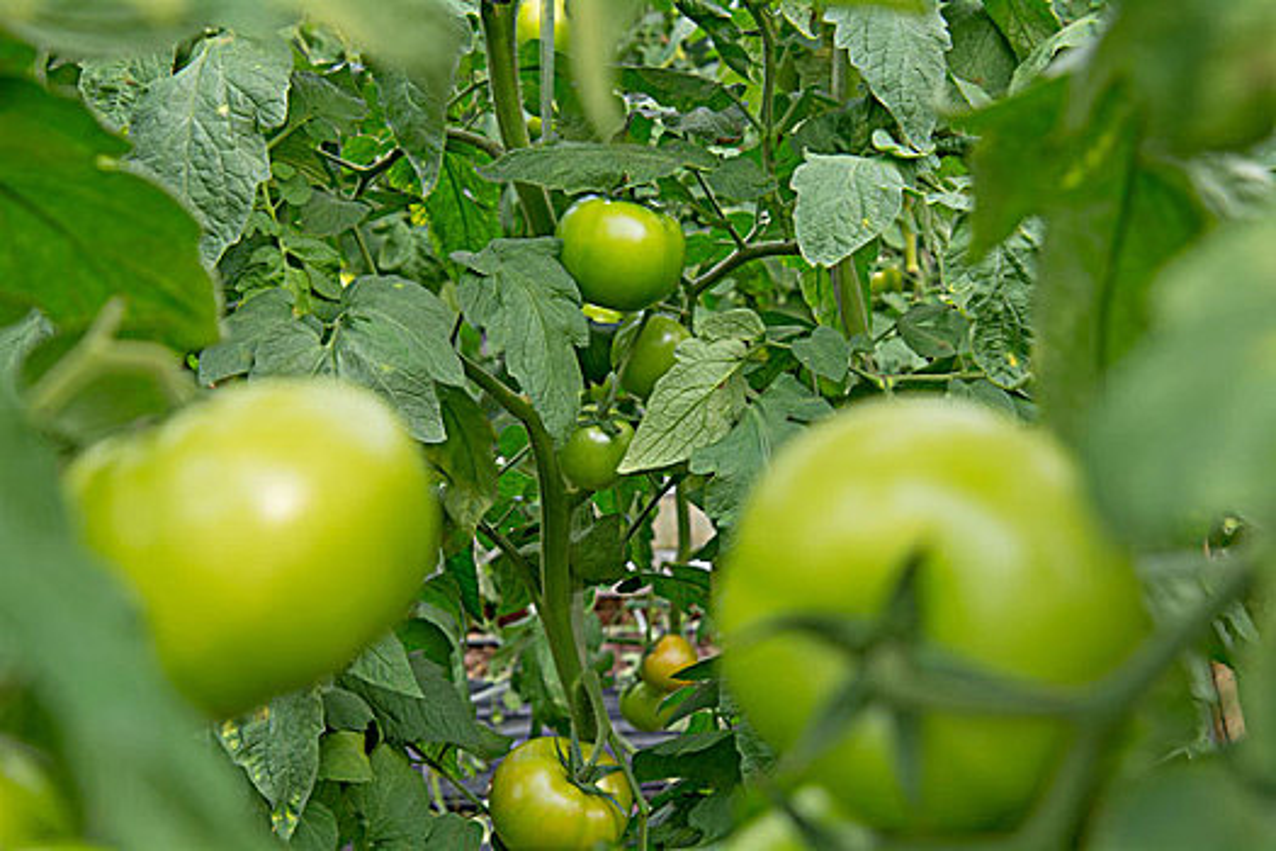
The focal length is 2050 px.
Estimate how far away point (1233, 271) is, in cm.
39.4
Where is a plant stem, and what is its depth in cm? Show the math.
Location: (550, 545)
Edge pixels: (484, 6), (586, 735)
Size in pixels = √((586 - 484)² + (735 - 6)²) = 736 px
Actual size ≈ 34.6 cm
Distance from the camera = focal length × actual size / size in pixels = 2050 × 34.6 / 736 = 96.4 cm
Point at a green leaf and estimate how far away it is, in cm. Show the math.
Location: (1104, 278)
Edge pixels: (1046, 414), (1150, 168)
Size in pixels = √((1150 - 1046)² + (414 - 168)²) = 267 px
Actual size ≈ 5.6 cm
Distance from the camera = focal length × actual size / size in pixels = 2050 × 5.6 / 267 = 43.0 cm
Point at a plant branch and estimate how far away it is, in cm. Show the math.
Location: (740, 261)
Edge pixels: (691, 285), (795, 241)
Size in pixels = √((795 - 691)² + (285 - 241)²) = 113 px
Actual size ≈ 5.1 cm
Distance from the camera = focal length × actual size / size in pixels = 2050 × 5.1 / 113 = 92.5 cm
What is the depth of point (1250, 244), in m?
0.394
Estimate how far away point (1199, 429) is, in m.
0.387
